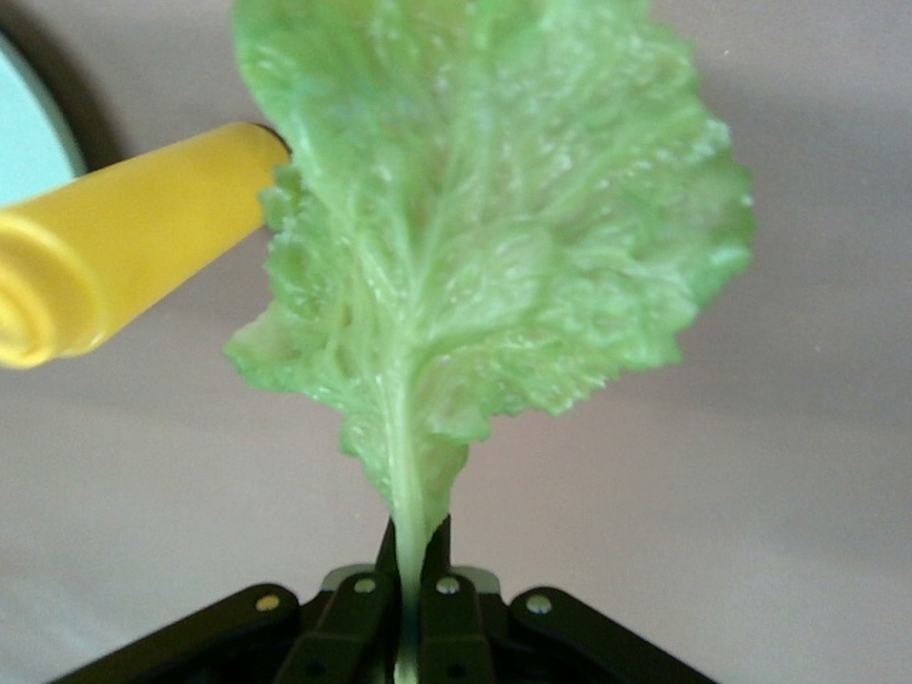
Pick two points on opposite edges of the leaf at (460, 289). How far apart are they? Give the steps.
Physical span: about 10.4 cm
Edge pixels: (272, 289), (718, 289)
Span in the image = 718 - 272 = 446 px
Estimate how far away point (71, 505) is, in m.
0.473
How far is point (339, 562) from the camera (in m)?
0.436
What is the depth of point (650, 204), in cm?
11.1
